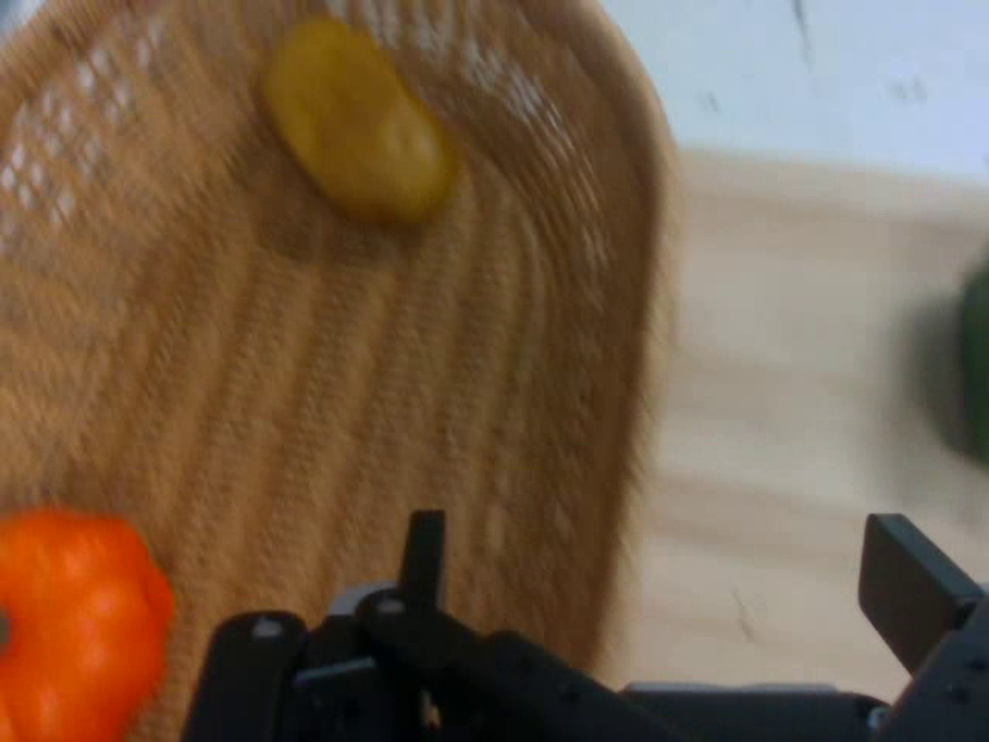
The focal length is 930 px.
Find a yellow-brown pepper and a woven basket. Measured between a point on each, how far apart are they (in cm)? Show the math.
Yellow-brown pepper: at (359, 124), depth ≈ 34.3 cm
Woven basket: at (311, 388), depth ≈ 36.9 cm
Gap in the image plane ≈ 10.0 cm
Depth gap = 36.9 - 34.3 = 2.6 cm
Total distance = √(gap in the image plane² + depth gap²) = √(10.0² + 2.6²) = 10.3 cm
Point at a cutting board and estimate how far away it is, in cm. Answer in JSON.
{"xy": [804, 449], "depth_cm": 35.3}
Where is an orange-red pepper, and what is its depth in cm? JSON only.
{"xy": [76, 620], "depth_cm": 29.8}
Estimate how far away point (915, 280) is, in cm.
37.5
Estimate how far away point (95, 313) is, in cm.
37.9
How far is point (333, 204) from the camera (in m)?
0.36
